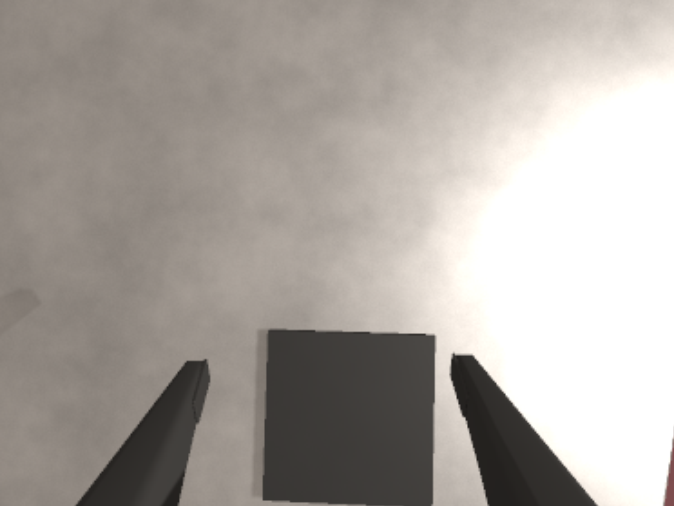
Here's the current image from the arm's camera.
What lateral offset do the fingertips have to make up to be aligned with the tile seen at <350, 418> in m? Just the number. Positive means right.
0.013

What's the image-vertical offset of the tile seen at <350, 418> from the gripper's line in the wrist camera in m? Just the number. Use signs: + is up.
-0.144

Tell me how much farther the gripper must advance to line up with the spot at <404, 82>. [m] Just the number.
0.227

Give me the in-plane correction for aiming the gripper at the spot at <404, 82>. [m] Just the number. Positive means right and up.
(0.050, 0.031)

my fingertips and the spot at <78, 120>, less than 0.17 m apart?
nope

